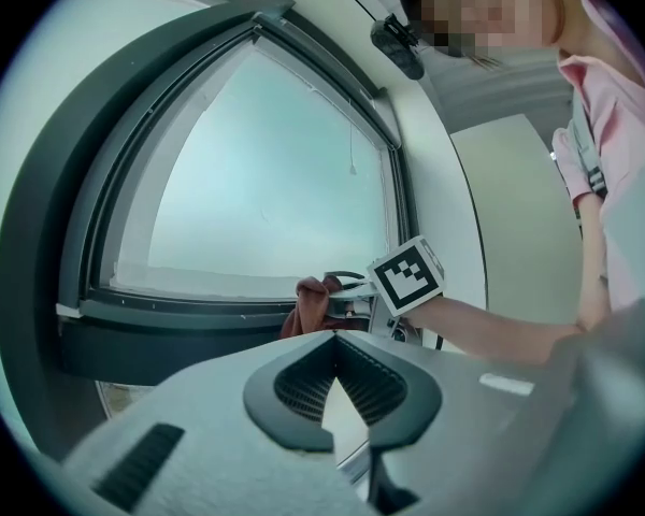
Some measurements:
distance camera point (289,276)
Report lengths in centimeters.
Estimated at 32.9 centimeters.

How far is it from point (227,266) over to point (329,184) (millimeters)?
346 millimeters or so.

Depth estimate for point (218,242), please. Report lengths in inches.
Depth: 9.7 inches.

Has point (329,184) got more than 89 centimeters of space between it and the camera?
no

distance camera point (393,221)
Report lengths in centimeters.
It's 67.2 centimeters away.

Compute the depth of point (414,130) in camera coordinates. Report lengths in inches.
Somewhere near 29.1 inches.

